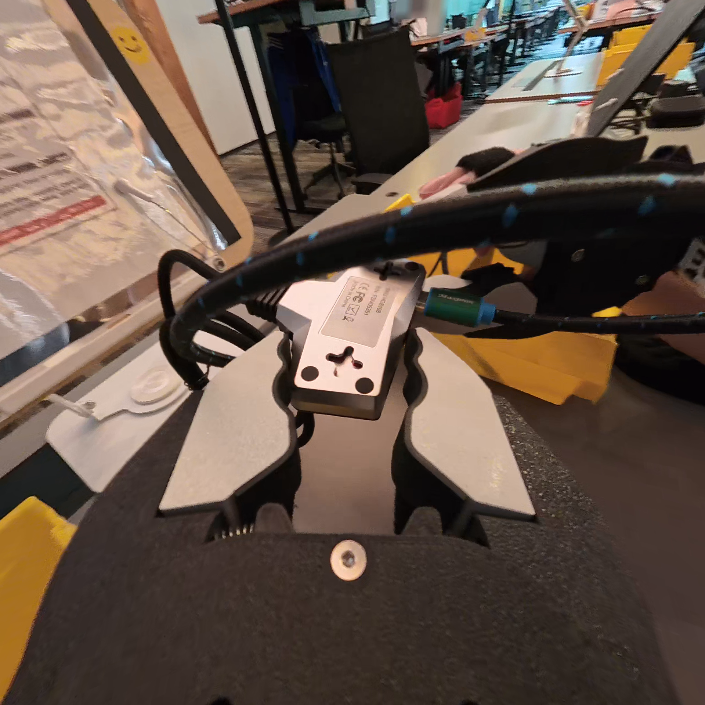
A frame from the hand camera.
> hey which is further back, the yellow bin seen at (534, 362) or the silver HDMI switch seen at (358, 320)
the yellow bin
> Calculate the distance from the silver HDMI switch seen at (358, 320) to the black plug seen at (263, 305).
~5.0 cm
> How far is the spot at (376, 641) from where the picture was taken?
~4.1 cm
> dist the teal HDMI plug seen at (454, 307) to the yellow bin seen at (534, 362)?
~16.6 cm
